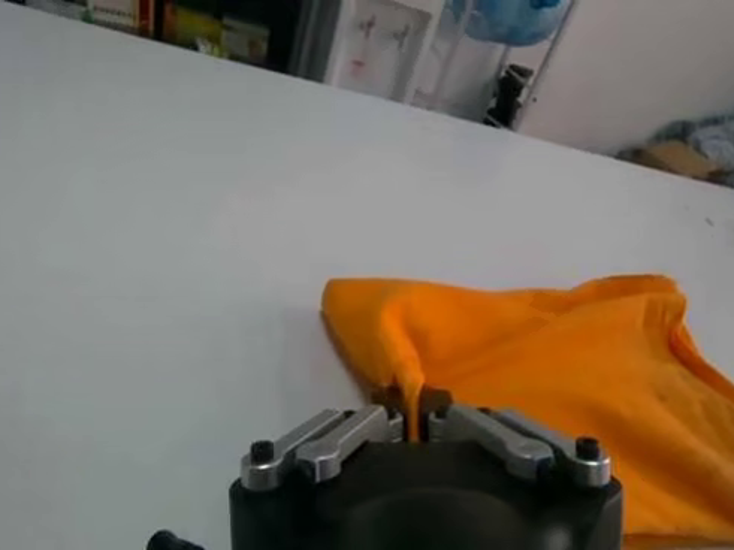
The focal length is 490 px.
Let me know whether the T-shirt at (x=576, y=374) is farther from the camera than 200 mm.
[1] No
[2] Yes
[2] Yes
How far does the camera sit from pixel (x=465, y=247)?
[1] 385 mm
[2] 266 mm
[1] 385 mm
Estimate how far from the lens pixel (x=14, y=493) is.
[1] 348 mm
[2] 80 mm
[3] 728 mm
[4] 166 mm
[4] 166 mm
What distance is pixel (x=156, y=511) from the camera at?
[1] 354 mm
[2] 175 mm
[2] 175 mm
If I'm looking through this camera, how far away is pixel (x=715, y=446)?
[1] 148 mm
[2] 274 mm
[2] 274 mm
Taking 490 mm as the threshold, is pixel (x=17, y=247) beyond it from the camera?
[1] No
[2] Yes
[1] No
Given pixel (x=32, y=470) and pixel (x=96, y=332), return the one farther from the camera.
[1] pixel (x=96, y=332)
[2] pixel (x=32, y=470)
[1] pixel (x=96, y=332)
